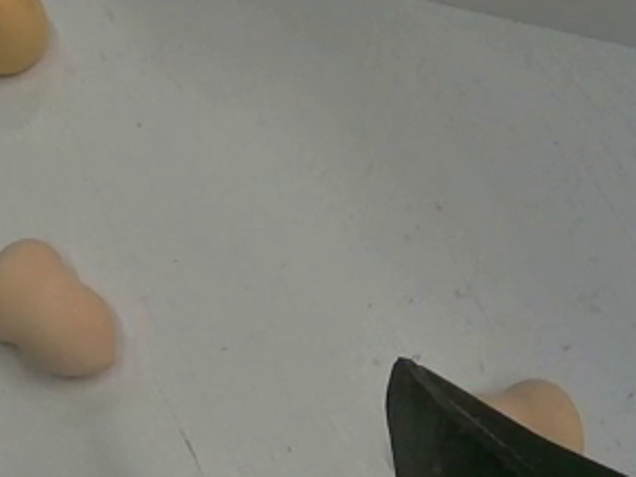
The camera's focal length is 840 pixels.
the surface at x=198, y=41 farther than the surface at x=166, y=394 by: 0.074 m
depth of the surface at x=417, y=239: 0.363 m
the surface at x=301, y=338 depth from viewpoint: 0.331 m
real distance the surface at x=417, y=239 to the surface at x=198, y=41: 0.132 m
